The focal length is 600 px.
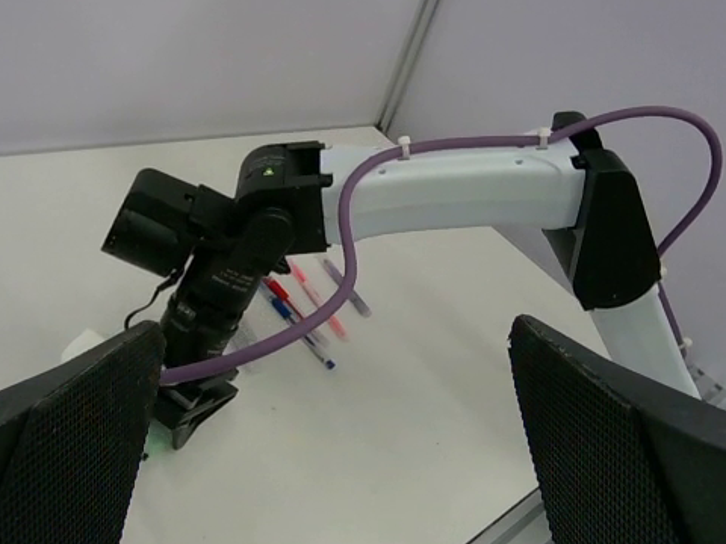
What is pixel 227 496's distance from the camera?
1.708 feet

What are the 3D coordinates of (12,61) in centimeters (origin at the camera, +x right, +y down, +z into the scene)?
(-44.4, -26.8, 72.0)

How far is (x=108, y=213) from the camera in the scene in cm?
74.1

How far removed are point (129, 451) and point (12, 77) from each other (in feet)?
2.578

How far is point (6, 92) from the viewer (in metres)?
0.740

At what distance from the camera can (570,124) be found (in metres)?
0.431

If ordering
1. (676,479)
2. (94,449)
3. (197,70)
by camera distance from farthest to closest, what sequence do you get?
(197,70) > (94,449) > (676,479)

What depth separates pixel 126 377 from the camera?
0.404 feet

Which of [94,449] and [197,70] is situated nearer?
[94,449]

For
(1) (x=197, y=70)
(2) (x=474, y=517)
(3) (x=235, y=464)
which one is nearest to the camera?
(3) (x=235, y=464)

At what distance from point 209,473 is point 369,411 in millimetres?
187

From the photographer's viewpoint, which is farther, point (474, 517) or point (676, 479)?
point (474, 517)

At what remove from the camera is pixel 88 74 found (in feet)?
2.602

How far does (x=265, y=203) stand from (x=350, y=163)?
0.066 metres

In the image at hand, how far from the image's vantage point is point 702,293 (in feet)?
2.907

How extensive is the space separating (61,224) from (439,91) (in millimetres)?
743

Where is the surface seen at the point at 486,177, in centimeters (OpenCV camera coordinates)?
(8.3, -6.4, 40.6)

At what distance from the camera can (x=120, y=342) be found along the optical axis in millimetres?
123

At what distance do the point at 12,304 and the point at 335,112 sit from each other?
2.386ft

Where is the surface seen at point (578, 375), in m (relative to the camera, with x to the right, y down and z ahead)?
(0.038, 0.018, 0.106)

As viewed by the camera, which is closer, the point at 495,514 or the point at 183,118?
the point at 495,514

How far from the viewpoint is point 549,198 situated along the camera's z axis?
0.415m

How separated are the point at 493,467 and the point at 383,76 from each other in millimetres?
806
